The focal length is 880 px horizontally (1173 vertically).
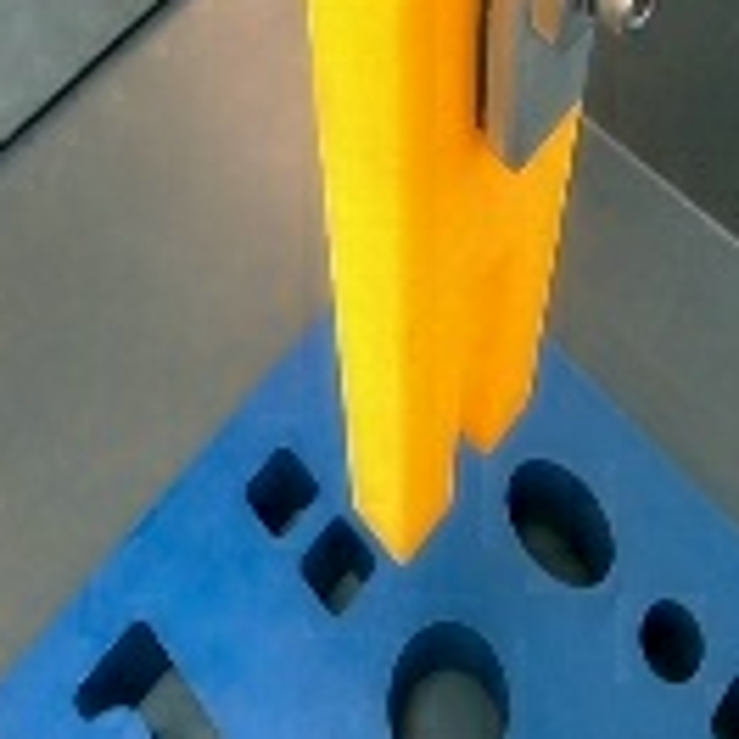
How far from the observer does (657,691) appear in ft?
1.030

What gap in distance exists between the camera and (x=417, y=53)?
121 mm

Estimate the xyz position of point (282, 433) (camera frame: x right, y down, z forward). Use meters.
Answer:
(-0.035, 0.019, 0.362)

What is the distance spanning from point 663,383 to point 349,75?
319 millimetres

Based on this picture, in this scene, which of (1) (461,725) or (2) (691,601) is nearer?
(2) (691,601)

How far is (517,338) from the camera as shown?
209 mm

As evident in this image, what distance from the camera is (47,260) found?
0.463 metres

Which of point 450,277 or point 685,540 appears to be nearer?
point 450,277

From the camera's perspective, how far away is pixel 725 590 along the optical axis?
324 millimetres

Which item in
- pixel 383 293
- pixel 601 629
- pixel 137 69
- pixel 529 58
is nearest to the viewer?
pixel 529 58

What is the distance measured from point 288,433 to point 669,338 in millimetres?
190

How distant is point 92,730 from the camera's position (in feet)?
1.070

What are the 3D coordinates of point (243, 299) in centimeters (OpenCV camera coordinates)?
(-6.3, -2.7, 44.6)

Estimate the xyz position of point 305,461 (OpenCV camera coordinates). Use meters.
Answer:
(-0.025, 0.027, 0.357)

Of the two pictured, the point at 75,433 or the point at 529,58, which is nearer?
the point at 529,58

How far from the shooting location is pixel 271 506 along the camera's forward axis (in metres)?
0.379

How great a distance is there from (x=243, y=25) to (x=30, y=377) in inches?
7.75

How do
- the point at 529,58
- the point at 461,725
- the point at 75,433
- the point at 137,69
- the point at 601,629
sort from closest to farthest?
the point at 529,58 < the point at 601,629 < the point at 461,725 < the point at 75,433 < the point at 137,69

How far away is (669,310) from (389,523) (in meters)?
0.249

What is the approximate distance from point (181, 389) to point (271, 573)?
11.5 cm

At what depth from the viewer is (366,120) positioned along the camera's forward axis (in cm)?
13.3

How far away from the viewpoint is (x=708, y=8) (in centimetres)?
39.6

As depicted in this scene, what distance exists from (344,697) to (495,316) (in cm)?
16.5
